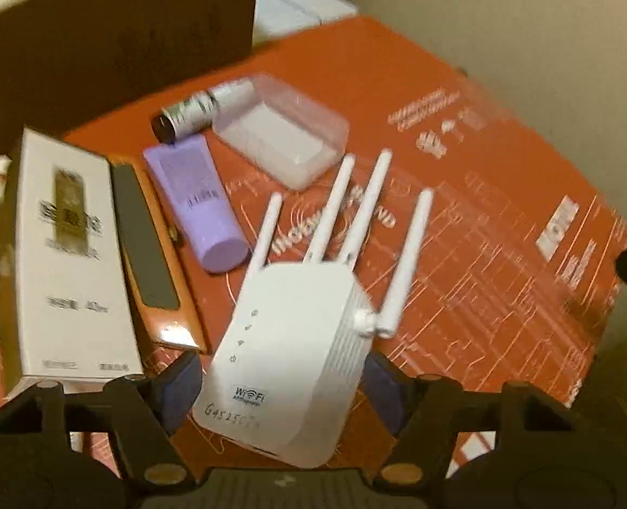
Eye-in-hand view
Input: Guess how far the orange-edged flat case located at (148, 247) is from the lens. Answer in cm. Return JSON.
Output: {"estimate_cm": 20.7}
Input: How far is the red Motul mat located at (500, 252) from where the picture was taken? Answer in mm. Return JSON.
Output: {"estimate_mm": 272}
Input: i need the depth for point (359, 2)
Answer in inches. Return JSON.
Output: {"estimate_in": 35.8}
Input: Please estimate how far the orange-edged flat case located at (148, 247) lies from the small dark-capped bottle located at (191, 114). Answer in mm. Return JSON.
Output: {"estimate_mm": 111}
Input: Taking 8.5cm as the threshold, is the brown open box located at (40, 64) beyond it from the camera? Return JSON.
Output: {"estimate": true}
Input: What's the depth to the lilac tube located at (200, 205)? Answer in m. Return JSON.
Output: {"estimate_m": 0.217}
